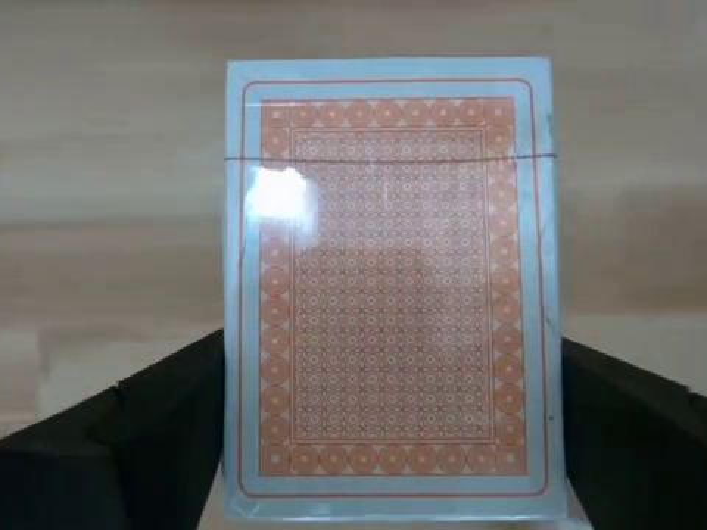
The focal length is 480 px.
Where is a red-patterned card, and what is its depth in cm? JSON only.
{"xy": [395, 407], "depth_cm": 8.8}
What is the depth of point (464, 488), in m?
0.086
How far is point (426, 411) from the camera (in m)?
0.088
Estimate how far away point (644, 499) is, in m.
0.071
